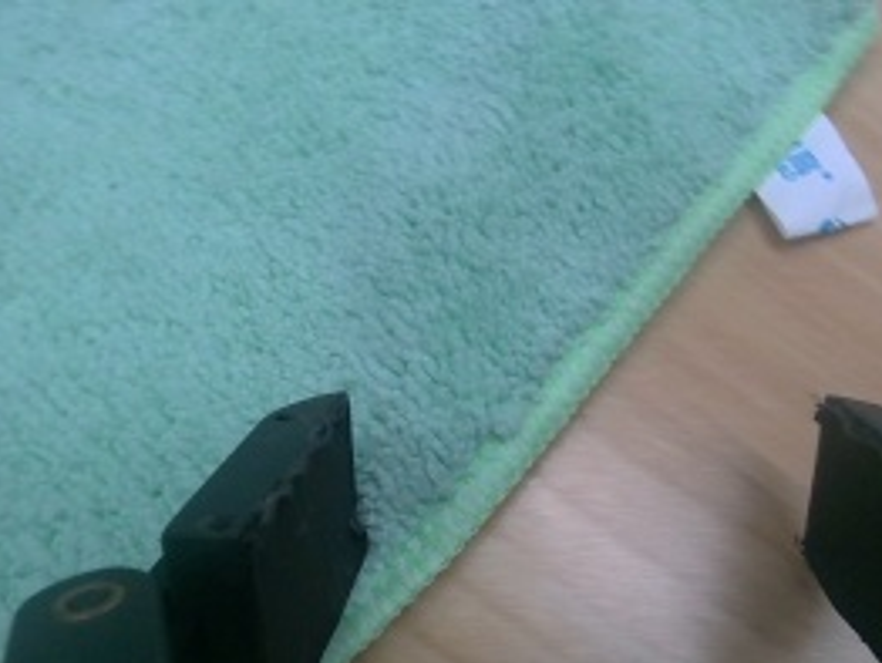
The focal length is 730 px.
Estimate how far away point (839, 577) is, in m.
0.085
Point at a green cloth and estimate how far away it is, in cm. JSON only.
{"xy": [183, 210], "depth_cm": 11.1}
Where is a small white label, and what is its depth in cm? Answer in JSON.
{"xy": [816, 193], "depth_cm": 13.3}
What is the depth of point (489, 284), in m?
0.107
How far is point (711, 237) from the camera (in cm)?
12.4
